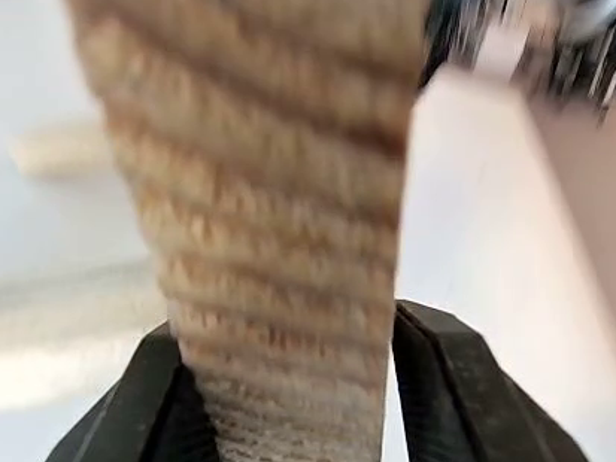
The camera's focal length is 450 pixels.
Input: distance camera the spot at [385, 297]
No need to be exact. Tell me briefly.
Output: Somewhere near 6 centimetres.
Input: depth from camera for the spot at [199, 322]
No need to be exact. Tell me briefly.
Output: About 6 centimetres.
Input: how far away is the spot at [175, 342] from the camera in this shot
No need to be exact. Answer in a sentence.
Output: The depth is 7 centimetres.
